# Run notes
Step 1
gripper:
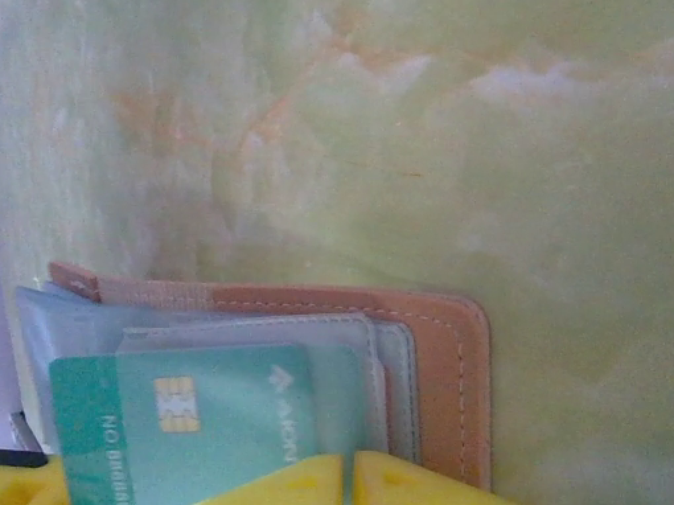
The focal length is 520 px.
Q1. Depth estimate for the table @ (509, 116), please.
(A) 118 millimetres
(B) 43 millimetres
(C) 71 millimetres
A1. (C)

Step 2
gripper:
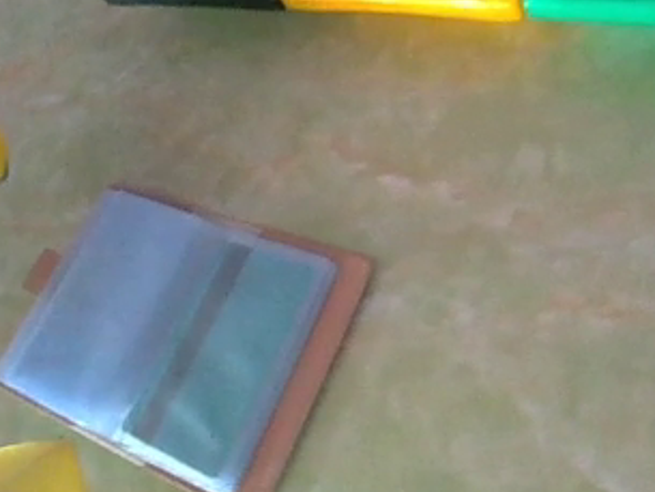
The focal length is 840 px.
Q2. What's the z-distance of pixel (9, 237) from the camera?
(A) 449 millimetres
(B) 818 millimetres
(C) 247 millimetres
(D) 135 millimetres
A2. (A)

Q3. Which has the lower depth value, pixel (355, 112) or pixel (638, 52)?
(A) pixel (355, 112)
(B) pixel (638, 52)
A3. (B)

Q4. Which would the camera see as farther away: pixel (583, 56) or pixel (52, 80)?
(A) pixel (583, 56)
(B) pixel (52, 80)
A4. (B)

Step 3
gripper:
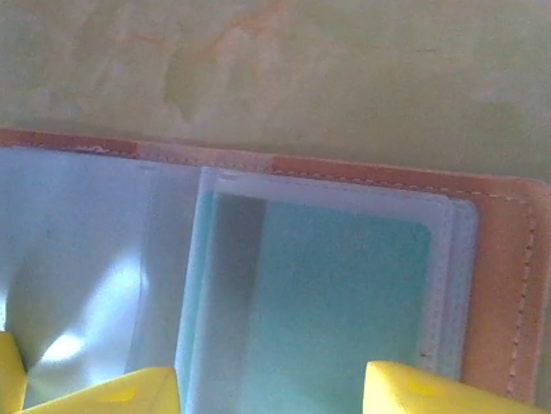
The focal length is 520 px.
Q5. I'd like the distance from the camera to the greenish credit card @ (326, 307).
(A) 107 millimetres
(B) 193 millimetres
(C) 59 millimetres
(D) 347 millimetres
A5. (A)

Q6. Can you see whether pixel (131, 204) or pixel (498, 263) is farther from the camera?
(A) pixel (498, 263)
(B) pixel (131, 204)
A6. (B)

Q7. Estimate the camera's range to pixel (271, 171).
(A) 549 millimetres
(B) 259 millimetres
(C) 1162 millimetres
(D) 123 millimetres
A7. (D)

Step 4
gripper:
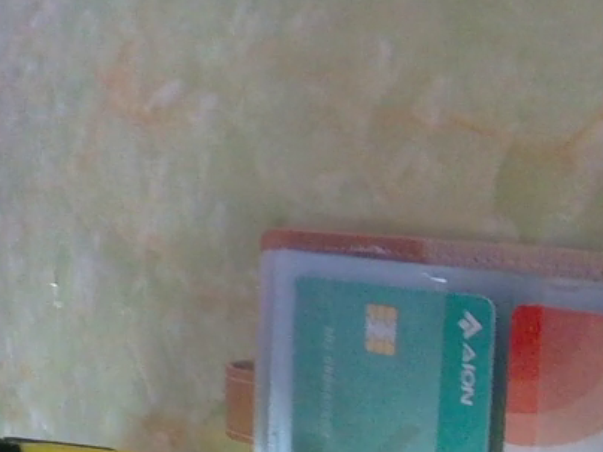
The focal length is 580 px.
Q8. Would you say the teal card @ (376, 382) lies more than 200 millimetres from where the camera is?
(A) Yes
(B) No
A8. (B)

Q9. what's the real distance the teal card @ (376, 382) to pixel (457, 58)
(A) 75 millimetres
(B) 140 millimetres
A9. (A)

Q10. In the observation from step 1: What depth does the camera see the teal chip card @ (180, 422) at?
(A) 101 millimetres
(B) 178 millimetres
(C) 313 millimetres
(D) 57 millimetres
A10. (A)

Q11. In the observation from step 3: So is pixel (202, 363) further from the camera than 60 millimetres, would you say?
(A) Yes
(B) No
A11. (A)

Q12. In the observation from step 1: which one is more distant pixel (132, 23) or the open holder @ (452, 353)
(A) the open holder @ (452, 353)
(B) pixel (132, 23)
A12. (B)

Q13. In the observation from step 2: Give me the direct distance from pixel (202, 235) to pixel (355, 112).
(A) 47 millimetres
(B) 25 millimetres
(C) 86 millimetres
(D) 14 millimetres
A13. (C)

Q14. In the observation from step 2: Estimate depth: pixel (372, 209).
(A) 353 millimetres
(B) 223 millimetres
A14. (A)

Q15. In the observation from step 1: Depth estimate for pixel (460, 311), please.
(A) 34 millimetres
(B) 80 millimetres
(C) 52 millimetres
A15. (B)

